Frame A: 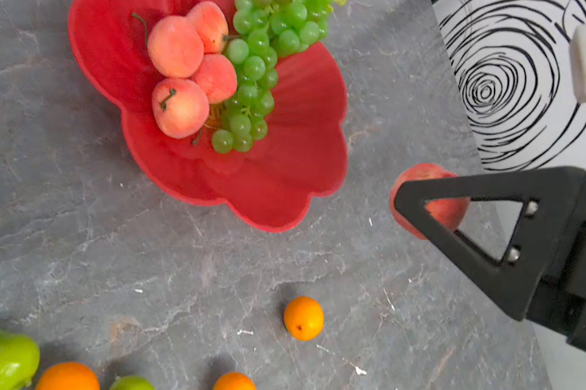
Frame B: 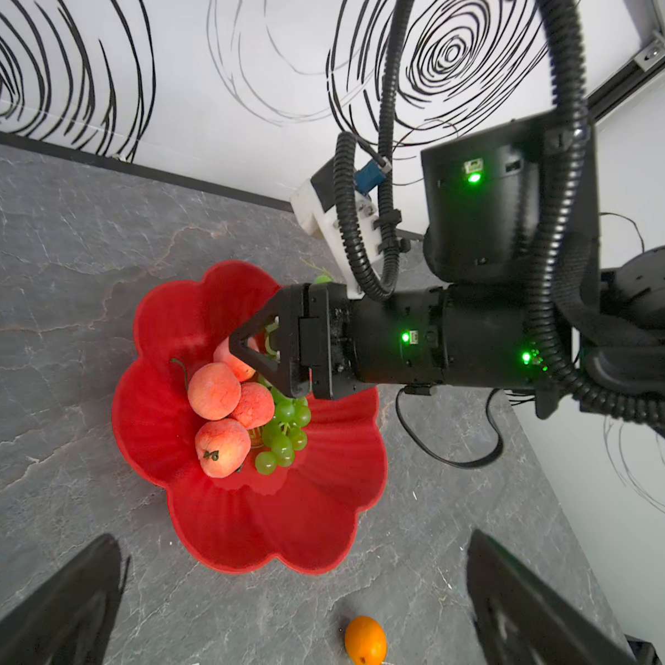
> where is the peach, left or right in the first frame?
left
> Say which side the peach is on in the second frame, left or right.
left
